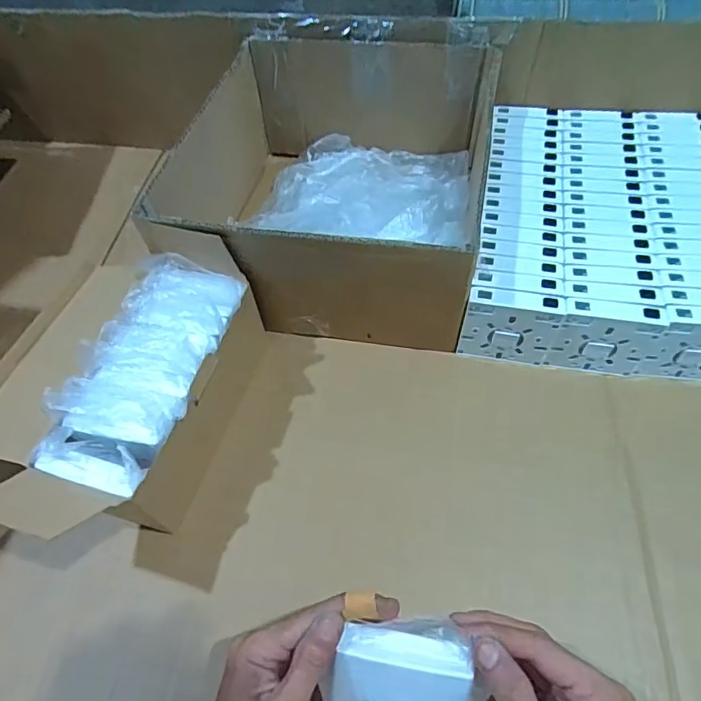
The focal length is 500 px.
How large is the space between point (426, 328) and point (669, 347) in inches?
8.82

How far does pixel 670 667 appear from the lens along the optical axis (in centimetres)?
36.6

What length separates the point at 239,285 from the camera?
0.451 metres

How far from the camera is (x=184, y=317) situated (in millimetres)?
441

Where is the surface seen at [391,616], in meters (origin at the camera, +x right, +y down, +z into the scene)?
(0.026, 0.169, 0.318)

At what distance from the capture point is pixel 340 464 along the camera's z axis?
463 millimetres

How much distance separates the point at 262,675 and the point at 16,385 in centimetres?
34.2

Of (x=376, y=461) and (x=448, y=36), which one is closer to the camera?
(x=376, y=461)

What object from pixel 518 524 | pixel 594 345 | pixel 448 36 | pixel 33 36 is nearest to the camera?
pixel 518 524

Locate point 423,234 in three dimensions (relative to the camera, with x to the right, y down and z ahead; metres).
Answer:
(0.083, -0.131, 0.569)

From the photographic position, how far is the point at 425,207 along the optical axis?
574 millimetres

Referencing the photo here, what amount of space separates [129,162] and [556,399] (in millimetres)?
669

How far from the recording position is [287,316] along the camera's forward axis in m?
0.522

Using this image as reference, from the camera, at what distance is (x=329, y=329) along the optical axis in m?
0.532

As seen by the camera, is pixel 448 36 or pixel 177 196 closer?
pixel 177 196

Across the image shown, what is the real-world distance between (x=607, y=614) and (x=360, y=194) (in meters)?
0.497

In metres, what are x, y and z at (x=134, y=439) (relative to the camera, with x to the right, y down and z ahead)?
(-0.167, 0.069, 0.386)

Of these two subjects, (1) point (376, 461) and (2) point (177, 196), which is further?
(2) point (177, 196)

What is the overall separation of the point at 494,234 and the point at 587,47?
26.0 cm

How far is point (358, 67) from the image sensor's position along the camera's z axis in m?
0.612

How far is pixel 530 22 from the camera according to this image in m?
0.550

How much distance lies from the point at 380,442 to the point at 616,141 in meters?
0.443

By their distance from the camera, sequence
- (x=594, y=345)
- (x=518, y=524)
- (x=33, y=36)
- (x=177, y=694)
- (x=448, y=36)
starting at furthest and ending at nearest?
(x=33, y=36)
(x=448, y=36)
(x=594, y=345)
(x=518, y=524)
(x=177, y=694)
